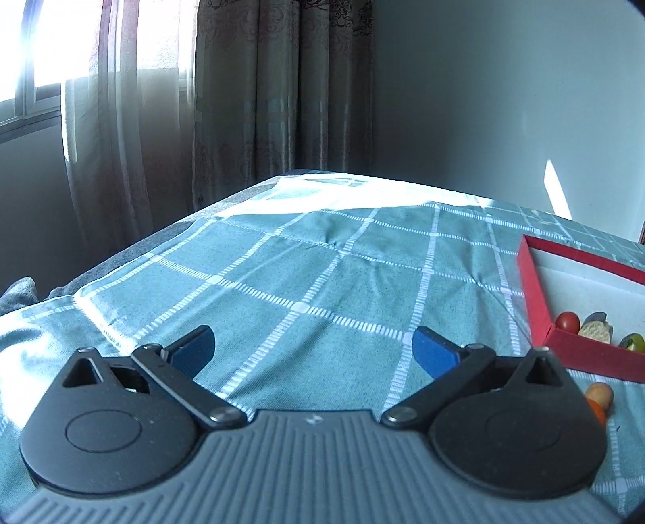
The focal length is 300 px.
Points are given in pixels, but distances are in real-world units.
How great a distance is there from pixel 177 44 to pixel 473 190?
112.1 cm

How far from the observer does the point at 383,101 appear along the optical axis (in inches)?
44.78

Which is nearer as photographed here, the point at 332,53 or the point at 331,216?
the point at 331,216

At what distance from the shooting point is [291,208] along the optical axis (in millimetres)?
437

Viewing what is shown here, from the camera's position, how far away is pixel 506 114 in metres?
0.846

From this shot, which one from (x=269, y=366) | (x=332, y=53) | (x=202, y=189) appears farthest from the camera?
(x=332, y=53)

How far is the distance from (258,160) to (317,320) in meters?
0.717

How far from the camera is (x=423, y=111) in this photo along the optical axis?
3.446 ft

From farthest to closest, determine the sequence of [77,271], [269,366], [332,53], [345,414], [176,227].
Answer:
[332,53]
[77,271]
[176,227]
[269,366]
[345,414]

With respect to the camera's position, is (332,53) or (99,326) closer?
(99,326)

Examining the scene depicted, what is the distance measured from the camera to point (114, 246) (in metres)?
0.623

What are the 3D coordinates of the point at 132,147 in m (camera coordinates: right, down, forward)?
(-0.416, -0.249, 0.570)

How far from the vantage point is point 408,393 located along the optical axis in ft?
0.532

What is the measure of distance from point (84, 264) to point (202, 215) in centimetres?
43.2

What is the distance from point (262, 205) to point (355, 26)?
108.7 cm

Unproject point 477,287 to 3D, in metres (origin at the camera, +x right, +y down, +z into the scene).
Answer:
(0.160, 0.032, 0.262)

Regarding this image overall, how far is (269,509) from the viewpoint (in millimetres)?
35

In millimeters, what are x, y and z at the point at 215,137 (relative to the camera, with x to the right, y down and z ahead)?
(-280, -337, 781)

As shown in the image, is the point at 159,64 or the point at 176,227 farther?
the point at 159,64

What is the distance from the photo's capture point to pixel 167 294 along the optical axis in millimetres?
243

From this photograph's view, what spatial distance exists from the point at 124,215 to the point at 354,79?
0.999m

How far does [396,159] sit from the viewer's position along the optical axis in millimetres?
1203

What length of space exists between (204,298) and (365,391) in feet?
0.496
